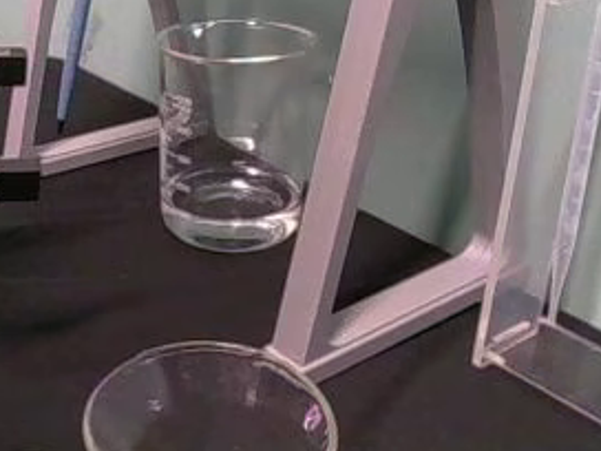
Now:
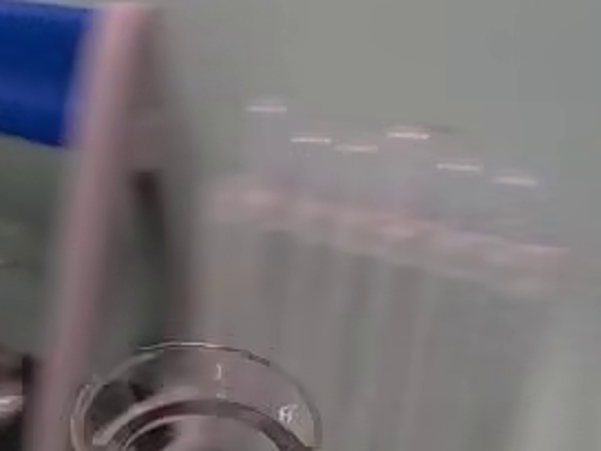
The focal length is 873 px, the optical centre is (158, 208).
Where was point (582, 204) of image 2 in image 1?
out of view
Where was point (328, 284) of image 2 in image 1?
out of view
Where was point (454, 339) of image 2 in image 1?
out of view
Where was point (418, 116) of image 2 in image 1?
out of view
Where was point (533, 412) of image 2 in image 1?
out of view
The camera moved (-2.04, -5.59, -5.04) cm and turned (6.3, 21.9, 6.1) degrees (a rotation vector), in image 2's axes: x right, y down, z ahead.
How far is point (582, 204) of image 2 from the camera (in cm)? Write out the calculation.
Match in image 1: out of view, so can't triangulate
Depth ≈ 39.0 cm
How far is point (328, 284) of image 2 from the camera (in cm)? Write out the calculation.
Match in image 1: out of view, so can't triangulate
Depth ≈ 47.1 cm
